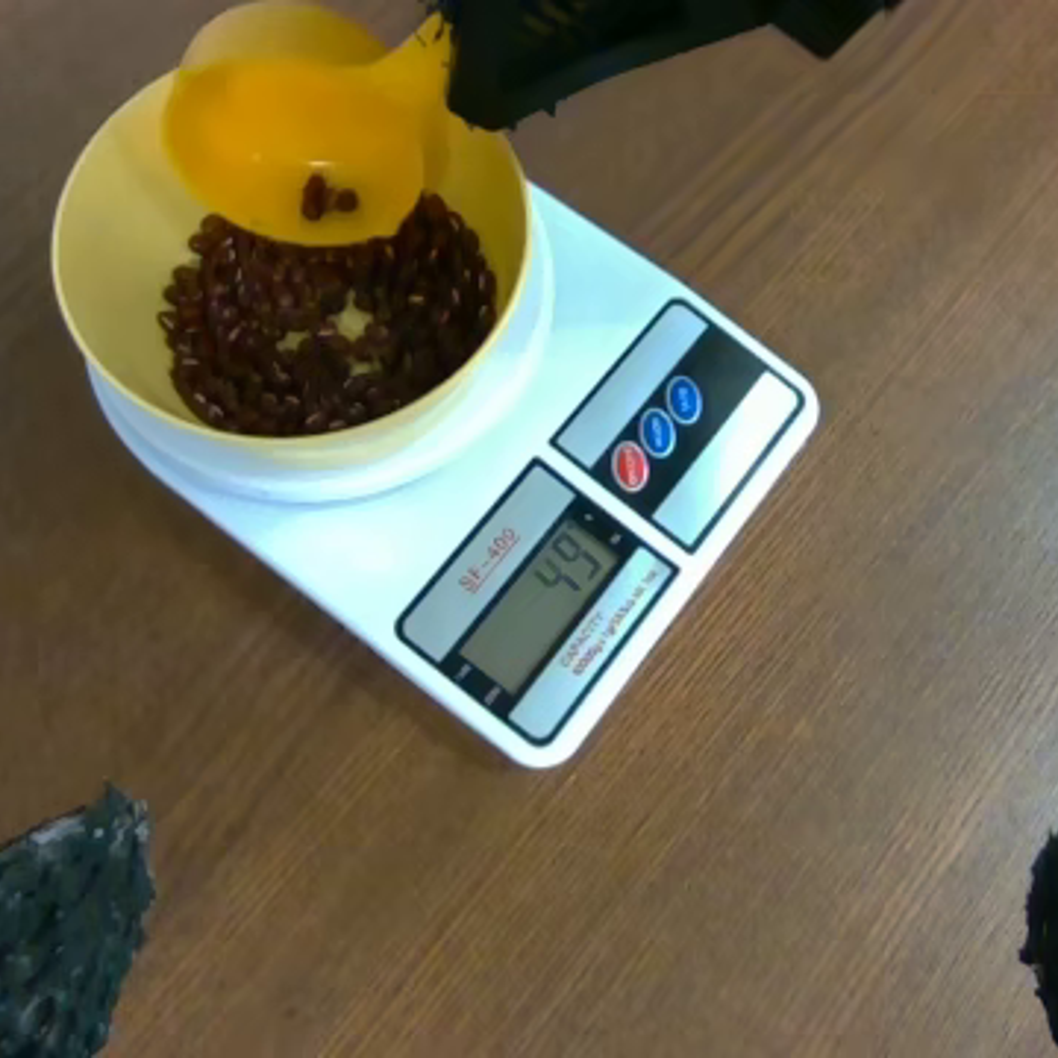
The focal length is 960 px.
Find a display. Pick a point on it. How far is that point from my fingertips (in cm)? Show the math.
Where the fingertips would meet: at (593, 868), depth ≈ 9.5 cm
Display: at (548, 598), depth ≈ 28.2 cm
Forward = object depth - fingertip depth = 28.2 - 9.5 = 18.7 cm
Right of the fingertips ≈ -1.5 cm
Down from the fingertips ≈ -1.4 cm
Distance = √(forward² + right² + down²) = √(18.7² + (-1.5)² + (-1.4)²) = 18.8 cm
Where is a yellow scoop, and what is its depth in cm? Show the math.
Location: (298, 104)
Edge pixels: (166, 110), (444, 136)
Apparent span = √((444 - 166)² + (136 - 110)²) = 279 px
Physical span ≈ 7.0 cm
Distance = focal length · physical span / apparent span = 960 · 7.0 / 279 = 24.1 cm
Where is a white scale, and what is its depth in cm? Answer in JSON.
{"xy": [506, 553], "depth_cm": 28.3}
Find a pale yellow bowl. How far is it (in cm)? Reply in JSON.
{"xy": [127, 216], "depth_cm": 26.4}
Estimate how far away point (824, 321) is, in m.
0.340
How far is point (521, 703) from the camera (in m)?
0.273
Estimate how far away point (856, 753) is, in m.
0.292
